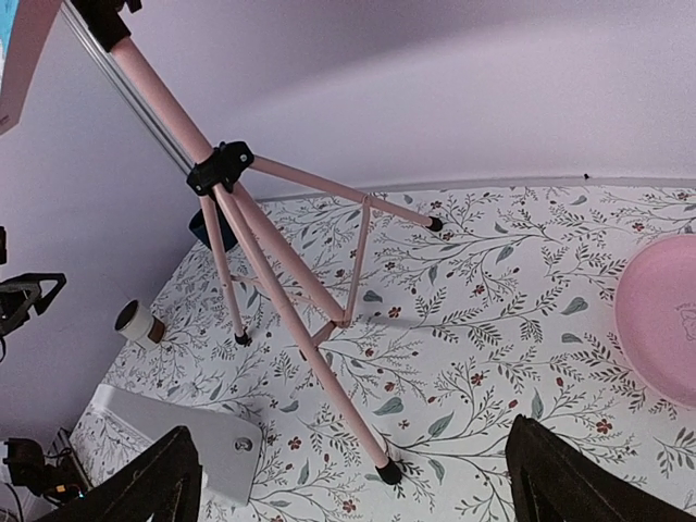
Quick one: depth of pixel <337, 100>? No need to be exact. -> 57 centimeters
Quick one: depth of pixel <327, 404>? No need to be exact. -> 41 centimeters
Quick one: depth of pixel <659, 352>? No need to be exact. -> 26 centimeters
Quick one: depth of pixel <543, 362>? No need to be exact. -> 32 centimeters
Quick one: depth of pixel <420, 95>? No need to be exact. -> 49 centimeters
